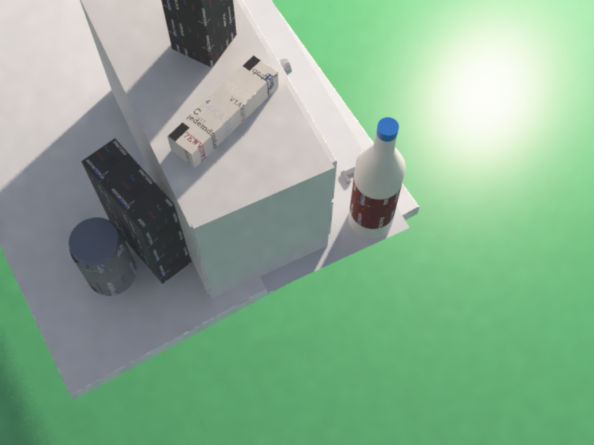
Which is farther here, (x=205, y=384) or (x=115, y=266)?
(x=205, y=384)

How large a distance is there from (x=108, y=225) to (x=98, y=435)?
2.707 feet

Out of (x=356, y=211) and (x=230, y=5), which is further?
(x=356, y=211)

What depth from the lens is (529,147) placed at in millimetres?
2233

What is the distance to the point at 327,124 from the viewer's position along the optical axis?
4.935ft

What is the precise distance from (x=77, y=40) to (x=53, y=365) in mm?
811

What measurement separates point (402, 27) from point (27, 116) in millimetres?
1251

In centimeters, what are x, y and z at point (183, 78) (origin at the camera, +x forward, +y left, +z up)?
(121.8, 16.7, 21.2)

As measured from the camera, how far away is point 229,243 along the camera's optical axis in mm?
1211

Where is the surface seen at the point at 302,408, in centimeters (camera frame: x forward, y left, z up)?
(193.6, -1.3, -43.4)

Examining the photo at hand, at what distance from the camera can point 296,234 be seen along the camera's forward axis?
4.262 feet

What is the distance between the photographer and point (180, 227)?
1262 millimetres

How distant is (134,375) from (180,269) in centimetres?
68.2

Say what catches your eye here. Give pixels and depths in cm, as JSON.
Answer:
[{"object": "jar", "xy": [102, 256], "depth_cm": 124.2}, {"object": "bottle", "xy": [377, 183], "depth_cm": 123.4}]

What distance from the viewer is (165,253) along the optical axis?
4.242 feet

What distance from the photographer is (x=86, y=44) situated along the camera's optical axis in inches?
62.19

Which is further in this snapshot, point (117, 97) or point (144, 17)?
point (117, 97)

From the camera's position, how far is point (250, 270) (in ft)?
4.388
